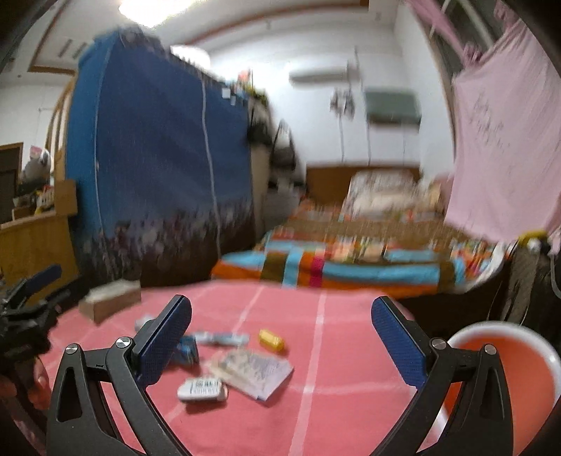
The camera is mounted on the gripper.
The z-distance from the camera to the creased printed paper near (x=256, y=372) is 16.7 centimeters.
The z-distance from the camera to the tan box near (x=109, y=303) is 28.4 centimeters.
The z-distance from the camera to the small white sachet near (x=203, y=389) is 14.1 centimeters.
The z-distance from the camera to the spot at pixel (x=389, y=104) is 204.2 centimeters.
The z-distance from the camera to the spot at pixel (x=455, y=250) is 74.3 centimeters.
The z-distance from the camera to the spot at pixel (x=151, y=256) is 88.6 centimeters.
